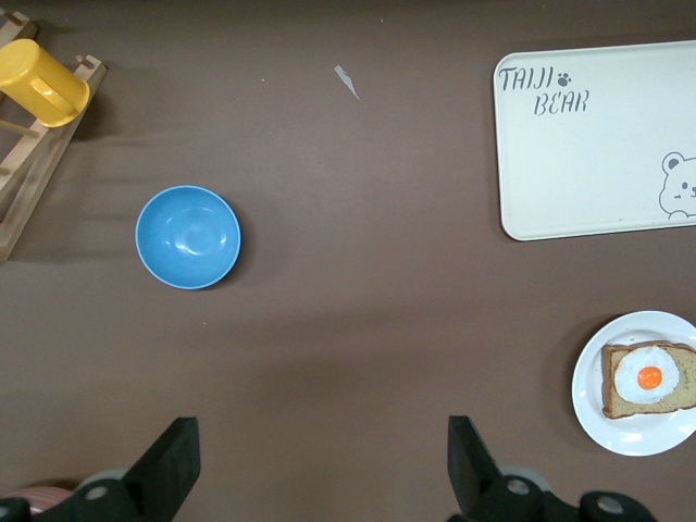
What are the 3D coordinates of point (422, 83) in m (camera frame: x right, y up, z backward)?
(0.100, 0.257, -0.591)

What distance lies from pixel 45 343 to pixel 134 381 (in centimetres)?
13.5

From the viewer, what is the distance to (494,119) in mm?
600

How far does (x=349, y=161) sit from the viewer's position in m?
0.59

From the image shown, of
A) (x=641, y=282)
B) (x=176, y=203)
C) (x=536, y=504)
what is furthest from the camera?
(x=641, y=282)

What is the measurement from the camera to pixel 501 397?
24.98 inches

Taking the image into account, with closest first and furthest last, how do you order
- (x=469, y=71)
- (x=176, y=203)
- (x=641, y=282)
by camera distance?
(x=176, y=203)
(x=469, y=71)
(x=641, y=282)

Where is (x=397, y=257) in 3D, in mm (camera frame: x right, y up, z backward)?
(66, 12, -610)

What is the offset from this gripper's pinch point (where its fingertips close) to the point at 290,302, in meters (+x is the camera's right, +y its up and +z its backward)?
(-0.077, 0.009, -0.443)

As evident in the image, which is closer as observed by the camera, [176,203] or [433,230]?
[176,203]

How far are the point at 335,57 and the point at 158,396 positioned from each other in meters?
0.55

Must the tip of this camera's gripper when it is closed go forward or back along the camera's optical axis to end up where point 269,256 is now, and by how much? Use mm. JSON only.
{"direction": "forward", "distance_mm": 436}

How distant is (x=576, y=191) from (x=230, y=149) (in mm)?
503

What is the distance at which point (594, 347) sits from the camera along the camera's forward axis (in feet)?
2.01

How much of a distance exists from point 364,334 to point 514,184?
0.31 m

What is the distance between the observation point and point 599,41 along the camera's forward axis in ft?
1.96

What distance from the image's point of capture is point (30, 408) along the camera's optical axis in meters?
0.60

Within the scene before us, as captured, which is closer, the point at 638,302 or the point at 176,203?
the point at 176,203

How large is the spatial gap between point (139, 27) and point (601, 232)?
0.71 meters

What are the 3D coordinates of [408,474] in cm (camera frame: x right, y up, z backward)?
(8.6, -31.8, -63.7)

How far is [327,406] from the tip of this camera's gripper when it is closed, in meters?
0.48

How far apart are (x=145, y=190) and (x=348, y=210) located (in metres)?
0.28

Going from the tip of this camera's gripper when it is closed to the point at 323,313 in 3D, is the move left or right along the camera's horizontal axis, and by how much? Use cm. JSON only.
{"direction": "left", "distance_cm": 3.0}

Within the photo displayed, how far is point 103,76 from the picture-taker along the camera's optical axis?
0.57m

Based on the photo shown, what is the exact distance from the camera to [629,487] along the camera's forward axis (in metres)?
0.66

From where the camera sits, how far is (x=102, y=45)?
563 mm
